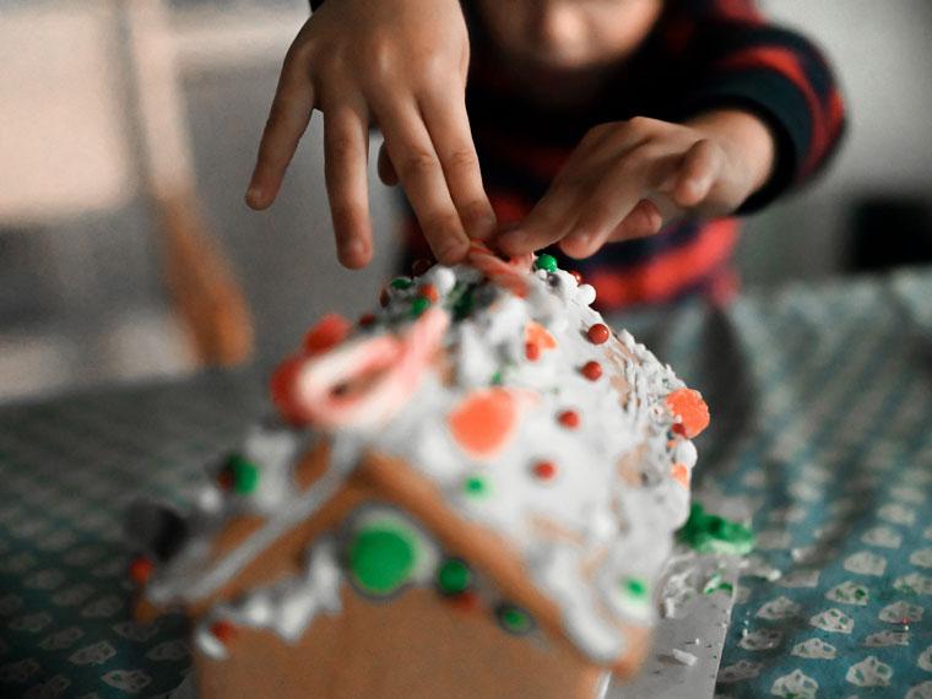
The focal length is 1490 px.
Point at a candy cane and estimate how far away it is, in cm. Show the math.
Pixel: (368, 375)
Edge pixels: (301, 413), (448, 323)
Span in pixels = sqrt((448 - 301)**2 + (413 - 323)**2) = 172 px
Real span ~ 4.4 cm
Depth = focal length * real span / span in pixels = 1490 * 4.4 / 172 = 38.1 cm
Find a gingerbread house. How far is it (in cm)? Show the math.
Pixel: (440, 500)
Edge pixels: (141, 613), (695, 393)
Span in pixels = sqrt((695 - 141)**2 + (613 - 393)**2) = 596 px
Real span ~ 15.7 cm
Depth = focal length * real span / span in pixels = 1490 * 15.7 / 596 = 39.2 cm
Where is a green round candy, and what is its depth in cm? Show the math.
Pixel: (381, 559)
Edge pixels: (363, 589), (399, 530)
Span in pixels = sqrt((399 - 363)**2 + (589 - 530)**2) = 69 px
Real span ~ 1.7 cm
Depth = focal length * real span / span in pixels = 1490 * 1.7 / 69 = 36.7 cm
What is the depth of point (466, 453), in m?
0.383
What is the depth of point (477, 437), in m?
0.387
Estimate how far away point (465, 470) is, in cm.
38.0
